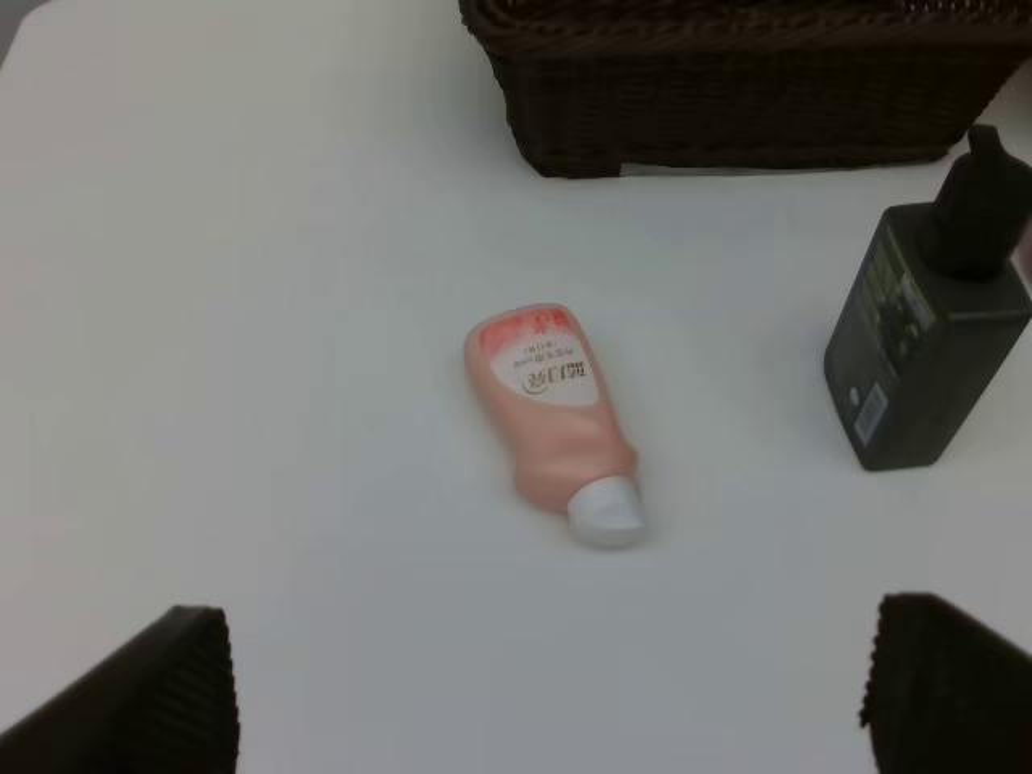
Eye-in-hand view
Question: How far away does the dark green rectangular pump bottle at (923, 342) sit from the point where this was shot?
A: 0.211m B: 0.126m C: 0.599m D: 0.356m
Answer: D

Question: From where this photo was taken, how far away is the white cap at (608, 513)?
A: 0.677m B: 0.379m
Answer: B

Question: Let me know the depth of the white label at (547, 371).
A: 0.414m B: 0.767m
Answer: A

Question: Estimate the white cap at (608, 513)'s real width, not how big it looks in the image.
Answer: 0.028m

